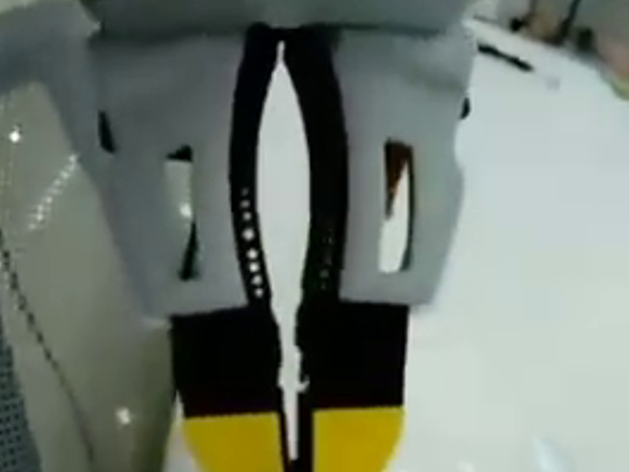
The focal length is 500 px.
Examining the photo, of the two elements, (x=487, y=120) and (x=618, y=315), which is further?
(x=487, y=120)

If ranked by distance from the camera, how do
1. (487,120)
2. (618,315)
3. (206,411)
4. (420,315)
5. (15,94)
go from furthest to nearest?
(487,120) → (618,315) → (420,315) → (15,94) → (206,411)

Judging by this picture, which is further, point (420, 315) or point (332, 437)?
point (420, 315)

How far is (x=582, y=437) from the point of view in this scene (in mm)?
245

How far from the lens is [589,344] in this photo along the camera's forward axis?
31.4 cm

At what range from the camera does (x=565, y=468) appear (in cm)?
22.5

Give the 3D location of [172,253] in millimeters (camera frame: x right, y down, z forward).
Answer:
(-30, 3, 103)

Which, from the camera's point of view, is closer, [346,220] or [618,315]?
[346,220]

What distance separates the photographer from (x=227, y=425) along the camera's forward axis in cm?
11.2

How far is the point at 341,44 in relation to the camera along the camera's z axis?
0.303 feet

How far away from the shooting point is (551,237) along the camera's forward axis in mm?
422

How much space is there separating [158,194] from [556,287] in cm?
34.1

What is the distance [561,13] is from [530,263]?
17.383ft

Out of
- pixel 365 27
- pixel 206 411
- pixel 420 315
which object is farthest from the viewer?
pixel 420 315

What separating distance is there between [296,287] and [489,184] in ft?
0.872

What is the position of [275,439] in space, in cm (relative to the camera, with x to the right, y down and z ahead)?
(-0.9, 4.8, 11.3)

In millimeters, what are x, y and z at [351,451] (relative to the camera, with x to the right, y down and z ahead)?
(10, 53, 116)

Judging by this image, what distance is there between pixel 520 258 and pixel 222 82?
13.29 inches

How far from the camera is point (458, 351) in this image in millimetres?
277

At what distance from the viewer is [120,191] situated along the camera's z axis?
98mm

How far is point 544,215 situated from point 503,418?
0.874 feet

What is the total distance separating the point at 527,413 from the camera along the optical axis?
0.251 metres

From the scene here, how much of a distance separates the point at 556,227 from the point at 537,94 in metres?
0.551
